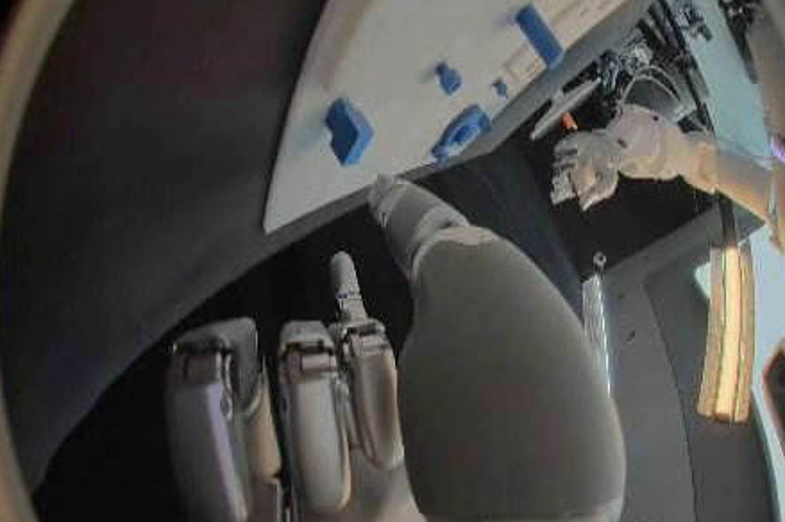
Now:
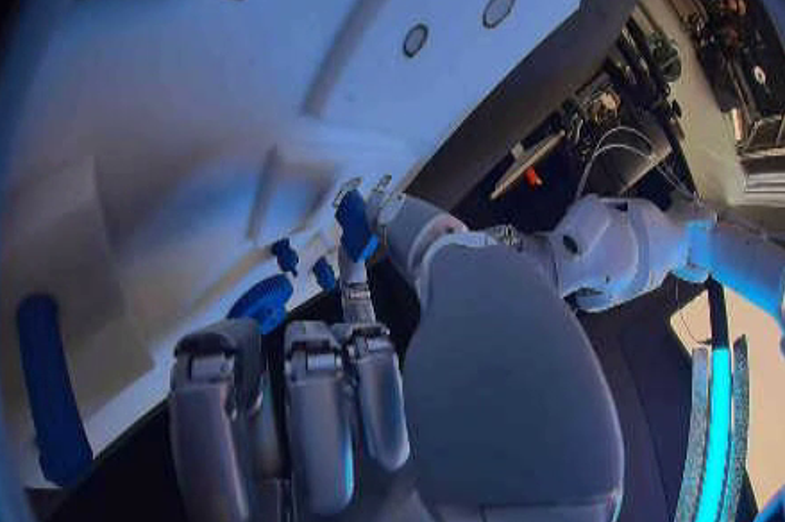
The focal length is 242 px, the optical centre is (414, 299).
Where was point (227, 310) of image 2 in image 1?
[452, 119]
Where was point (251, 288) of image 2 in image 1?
[468, 110]
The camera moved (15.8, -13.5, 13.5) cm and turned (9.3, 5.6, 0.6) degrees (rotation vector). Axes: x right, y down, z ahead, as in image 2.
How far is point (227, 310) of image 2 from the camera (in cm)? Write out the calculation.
In image 1: (452, 119)
Lens distortion: too large to triangulate
Depth ≈ 15.0 cm
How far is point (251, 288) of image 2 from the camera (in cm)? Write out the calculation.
In image 1: (468, 110)
Lens distortion: too large to triangulate
Depth ≈ 15.5 cm
